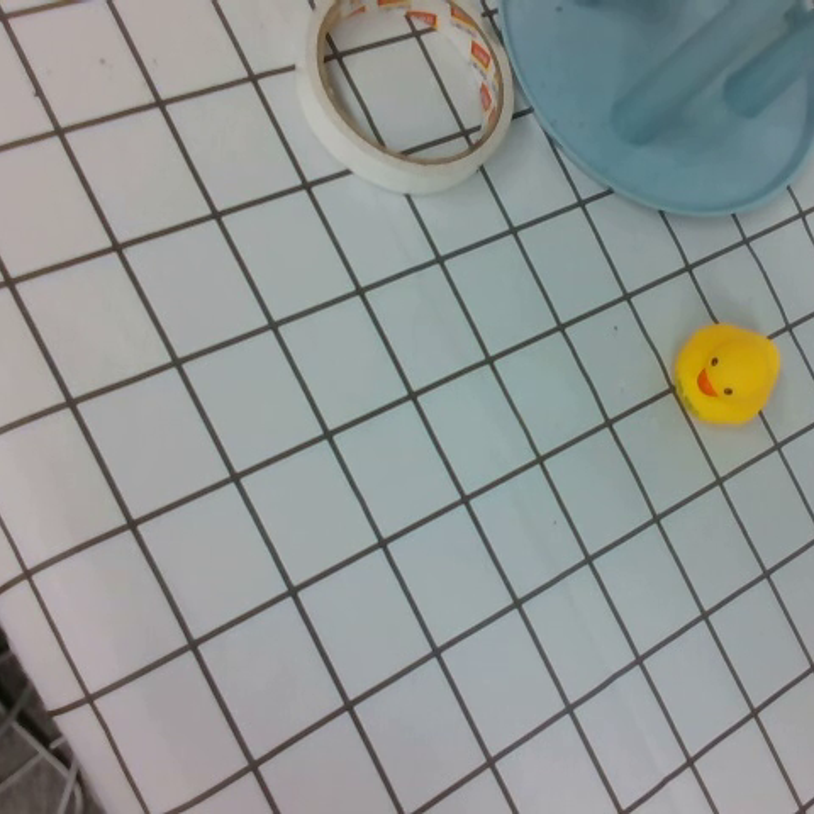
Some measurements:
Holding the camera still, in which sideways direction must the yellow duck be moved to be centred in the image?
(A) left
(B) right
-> A
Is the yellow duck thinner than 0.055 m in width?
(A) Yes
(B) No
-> A
